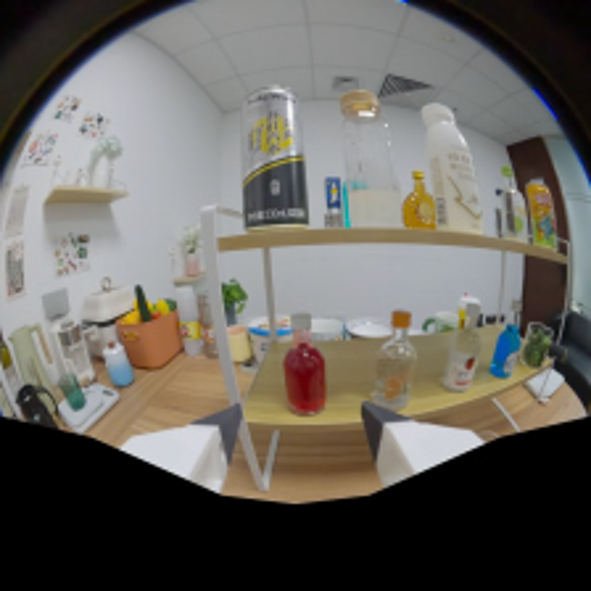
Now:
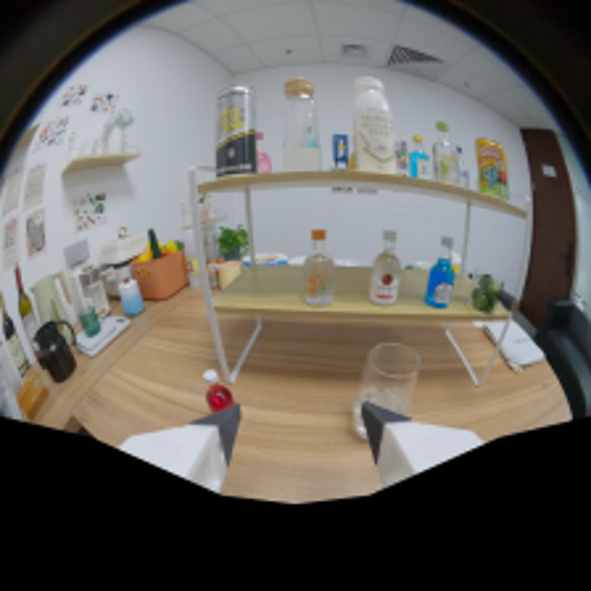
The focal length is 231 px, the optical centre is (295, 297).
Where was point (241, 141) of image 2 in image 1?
[286, 171]
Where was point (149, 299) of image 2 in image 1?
[139, 367]
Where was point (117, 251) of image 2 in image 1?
[100, 307]
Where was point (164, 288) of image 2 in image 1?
[156, 356]
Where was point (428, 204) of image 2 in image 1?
[423, 244]
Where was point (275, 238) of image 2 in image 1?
hidden
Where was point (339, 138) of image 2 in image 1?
[331, 182]
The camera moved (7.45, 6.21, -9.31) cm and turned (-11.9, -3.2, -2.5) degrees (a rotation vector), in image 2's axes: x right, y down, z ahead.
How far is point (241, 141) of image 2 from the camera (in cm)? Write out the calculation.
Same point in image 1: (286, 171)
Lens distortion: too large to triangulate
Depth by eye ≈ 22.9 cm
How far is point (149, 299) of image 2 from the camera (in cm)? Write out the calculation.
Same point in image 1: (139, 367)
Lens distortion: too large to triangulate
Depth by eye ≈ 72.1 cm
